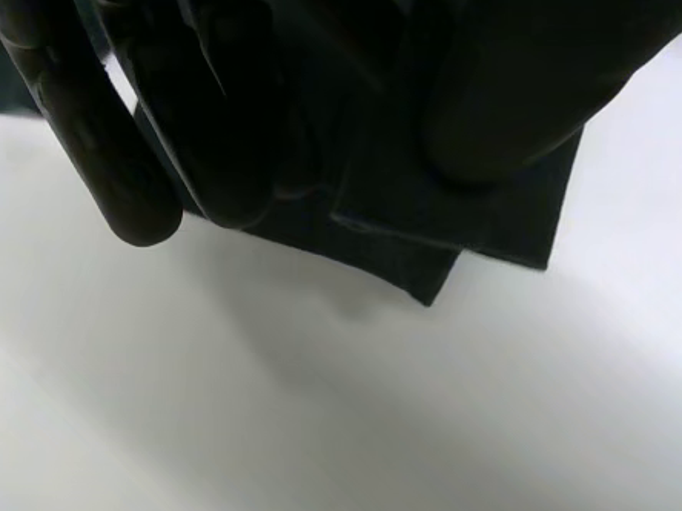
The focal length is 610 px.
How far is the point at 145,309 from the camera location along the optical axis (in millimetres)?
230

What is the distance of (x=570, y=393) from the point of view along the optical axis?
0.716 feet

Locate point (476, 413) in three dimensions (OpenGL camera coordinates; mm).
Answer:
(48, -56, -217)

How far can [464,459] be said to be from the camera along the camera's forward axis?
0.214 m

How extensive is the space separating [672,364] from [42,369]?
9.10 inches

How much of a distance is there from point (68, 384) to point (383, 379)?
119 millimetres

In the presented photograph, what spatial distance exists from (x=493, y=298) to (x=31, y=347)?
0.583 ft

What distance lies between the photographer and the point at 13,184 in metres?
0.245

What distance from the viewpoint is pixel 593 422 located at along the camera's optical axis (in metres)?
0.216

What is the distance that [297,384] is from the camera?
221 mm

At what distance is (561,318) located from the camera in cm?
22.4

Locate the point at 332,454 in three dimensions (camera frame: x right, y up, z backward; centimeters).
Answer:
(-0.3, -7.0, -21.5)

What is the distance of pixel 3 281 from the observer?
23.5 cm

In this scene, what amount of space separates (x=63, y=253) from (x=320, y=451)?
0.128 metres

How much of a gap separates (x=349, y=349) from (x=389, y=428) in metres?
0.031

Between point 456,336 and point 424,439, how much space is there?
0.125 ft

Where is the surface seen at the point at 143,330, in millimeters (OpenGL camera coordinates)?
(-76, -29, -228)

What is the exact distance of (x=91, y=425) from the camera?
0.721 feet
